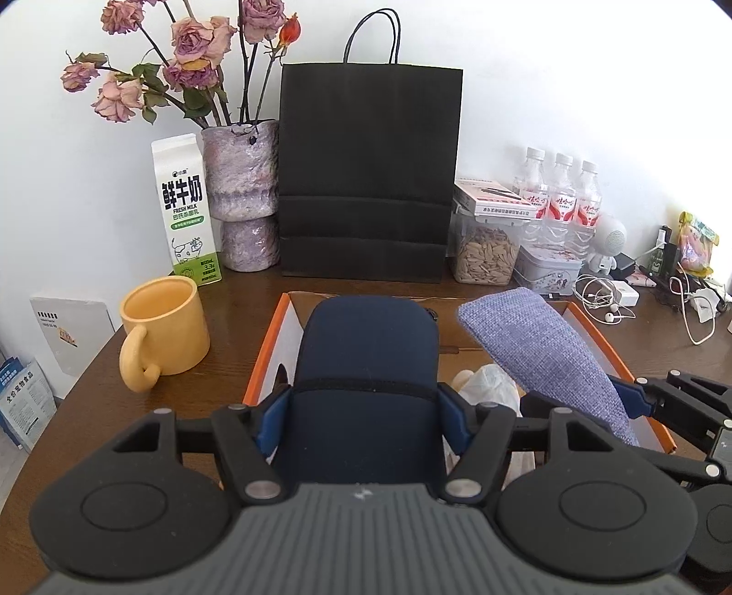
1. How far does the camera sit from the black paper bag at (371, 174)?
I'd say 45.8 cm.
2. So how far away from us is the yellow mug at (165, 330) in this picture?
I'd estimate 30.3 cm.
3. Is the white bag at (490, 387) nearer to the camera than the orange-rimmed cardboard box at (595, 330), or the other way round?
Going with the white bag.
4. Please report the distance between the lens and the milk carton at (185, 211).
Maybe 43.1 cm.
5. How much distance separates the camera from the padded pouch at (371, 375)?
Its depth is about 13.7 cm.
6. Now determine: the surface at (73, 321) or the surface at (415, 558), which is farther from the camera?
The more distant is the surface at (73, 321).
